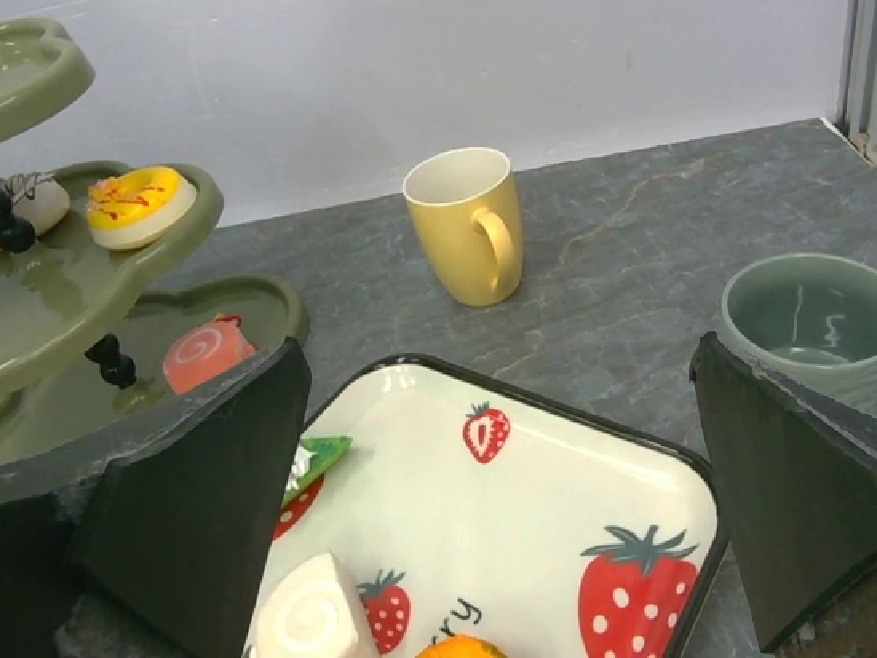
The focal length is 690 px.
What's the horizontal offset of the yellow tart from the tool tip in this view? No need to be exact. Left by 23 centimeters
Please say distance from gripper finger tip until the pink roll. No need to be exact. 40 centimeters
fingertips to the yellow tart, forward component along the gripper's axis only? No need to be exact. 22 centimeters
